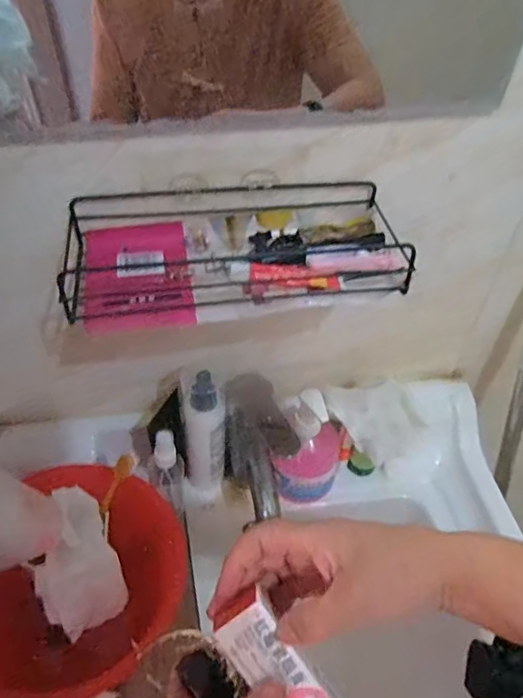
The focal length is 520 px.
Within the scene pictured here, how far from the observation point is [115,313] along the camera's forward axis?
0.40 metres

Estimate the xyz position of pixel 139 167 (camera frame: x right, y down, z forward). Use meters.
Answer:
(-0.098, -0.145, 0.419)

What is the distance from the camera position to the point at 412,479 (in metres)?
0.66

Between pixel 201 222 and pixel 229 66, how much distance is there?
1.530 feet

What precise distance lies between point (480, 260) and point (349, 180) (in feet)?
0.67

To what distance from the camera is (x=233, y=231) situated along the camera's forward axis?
47.3cm

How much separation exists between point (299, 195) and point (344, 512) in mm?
399

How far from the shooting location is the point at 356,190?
18.41 inches

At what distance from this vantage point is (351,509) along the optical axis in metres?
0.66

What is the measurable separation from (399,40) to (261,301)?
65.4 cm

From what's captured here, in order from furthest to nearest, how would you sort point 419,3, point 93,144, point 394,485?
1. point 419,3
2. point 394,485
3. point 93,144

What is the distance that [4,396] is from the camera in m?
0.56

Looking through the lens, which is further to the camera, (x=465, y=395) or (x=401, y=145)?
(x=465, y=395)

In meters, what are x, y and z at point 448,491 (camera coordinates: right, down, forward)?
(0.231, 0.175, 0.642)

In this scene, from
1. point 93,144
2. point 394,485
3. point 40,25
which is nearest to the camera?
point 93,144

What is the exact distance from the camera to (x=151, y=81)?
32.35 inches

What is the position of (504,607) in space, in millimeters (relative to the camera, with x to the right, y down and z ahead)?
(138, 146, 296)

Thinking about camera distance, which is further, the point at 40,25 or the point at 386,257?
the point at 40,25

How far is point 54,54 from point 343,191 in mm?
1092

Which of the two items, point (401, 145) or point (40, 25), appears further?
point (40, 25)

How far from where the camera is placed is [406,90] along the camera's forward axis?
86.9cm

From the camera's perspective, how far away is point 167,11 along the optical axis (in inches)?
30.23
